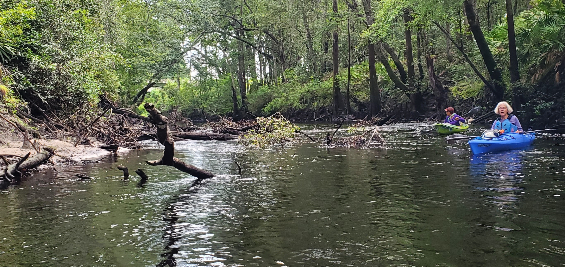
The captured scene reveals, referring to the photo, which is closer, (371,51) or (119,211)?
(119,211)

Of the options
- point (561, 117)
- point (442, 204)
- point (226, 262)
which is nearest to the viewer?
point (226, 262)

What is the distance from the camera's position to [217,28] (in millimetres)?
37662

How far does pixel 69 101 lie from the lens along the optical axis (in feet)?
60.9

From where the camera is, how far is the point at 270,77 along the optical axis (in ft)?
166

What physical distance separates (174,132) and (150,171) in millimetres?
10537

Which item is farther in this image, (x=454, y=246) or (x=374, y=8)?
(x=374, y=8)

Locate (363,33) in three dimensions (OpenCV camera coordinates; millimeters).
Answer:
(4762, -5899, 26110)

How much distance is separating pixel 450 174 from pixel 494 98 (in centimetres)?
1482

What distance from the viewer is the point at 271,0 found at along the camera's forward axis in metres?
34.6

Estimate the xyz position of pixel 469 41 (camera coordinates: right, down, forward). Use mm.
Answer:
(12099, -5967, 28404)

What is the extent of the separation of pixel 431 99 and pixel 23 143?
22.9m

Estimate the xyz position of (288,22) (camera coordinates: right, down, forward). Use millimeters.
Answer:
(565, -9355, 37541)

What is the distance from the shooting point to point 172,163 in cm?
821

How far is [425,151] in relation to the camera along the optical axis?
1344 cm

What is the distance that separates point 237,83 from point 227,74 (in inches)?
64.8

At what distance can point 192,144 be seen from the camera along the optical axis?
67.6 ft

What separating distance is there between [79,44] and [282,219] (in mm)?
15193

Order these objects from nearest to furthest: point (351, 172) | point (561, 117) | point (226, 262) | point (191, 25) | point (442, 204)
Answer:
point (226, 262) → point (442, 204) → point (351, 172) → point (561, 117) → point (191, 25)

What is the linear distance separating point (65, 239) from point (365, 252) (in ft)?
12.0

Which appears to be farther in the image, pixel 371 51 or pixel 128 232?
pixel 371 51

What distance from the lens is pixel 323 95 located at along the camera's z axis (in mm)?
36629

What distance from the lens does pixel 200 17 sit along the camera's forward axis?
3457 centimetres
